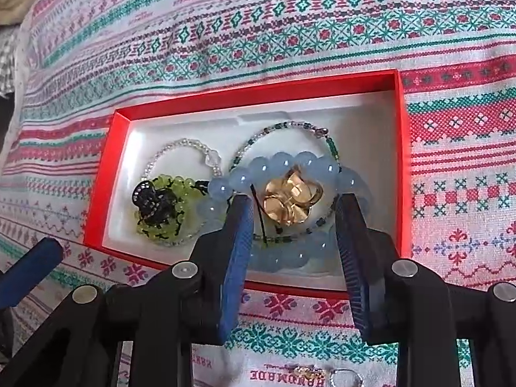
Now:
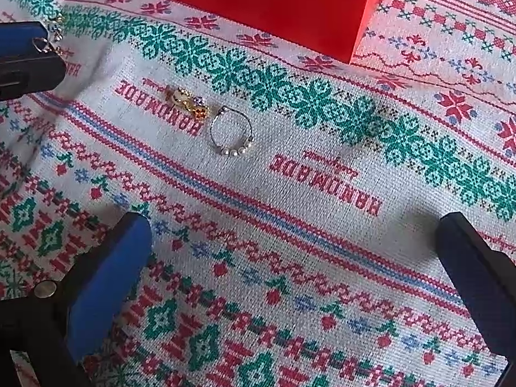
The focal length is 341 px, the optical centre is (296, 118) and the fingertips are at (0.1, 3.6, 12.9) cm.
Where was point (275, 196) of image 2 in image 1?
out of view
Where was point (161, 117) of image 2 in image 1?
[293, 383]
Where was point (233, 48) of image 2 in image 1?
[317, 331]
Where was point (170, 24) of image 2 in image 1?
[258, 321]
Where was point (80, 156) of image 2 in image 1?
out of view
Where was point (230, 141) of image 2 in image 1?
[348, 386]
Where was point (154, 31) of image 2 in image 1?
[251, 334]
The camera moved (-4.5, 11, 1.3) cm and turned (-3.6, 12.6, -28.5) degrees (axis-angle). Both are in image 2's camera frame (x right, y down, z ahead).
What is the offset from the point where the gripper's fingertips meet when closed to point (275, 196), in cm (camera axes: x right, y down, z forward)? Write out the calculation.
In image 1: out of view, so can't triangulate
Depth ≈ 11.3 cm
Right of the camera = (x − centre x) × depth / focal length = (275 − 296) × 11.3 / 341 = -0.7 cm
Down from the camera = (y − centre y) × depth / focal length = (196 − 118) × 11.3 / 341 = 2.6 cm
Offset = (right, down, depth) − fingertips = (-0.7, 2.6, 11.3) − (0.1, 3.6, 12.9) = (-0.8, -1.0, -1.6) cm
Between the fingers? maybe
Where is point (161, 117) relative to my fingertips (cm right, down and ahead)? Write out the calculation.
In image 1: (293, 383)
Lens distortion: too large to triangulate
Depth ≈ 12.4 cm
Right of the camera ≈ -5.2 cm
Down from the camera ≈ 0.0 cm
Offset = (right, down, depth) − fingertips = (-5.2, 0.0, 12.4) − (0.1, 3.6, 12.9) = (-5.3, -3.6, -0.5) cm
Between the fingers? no
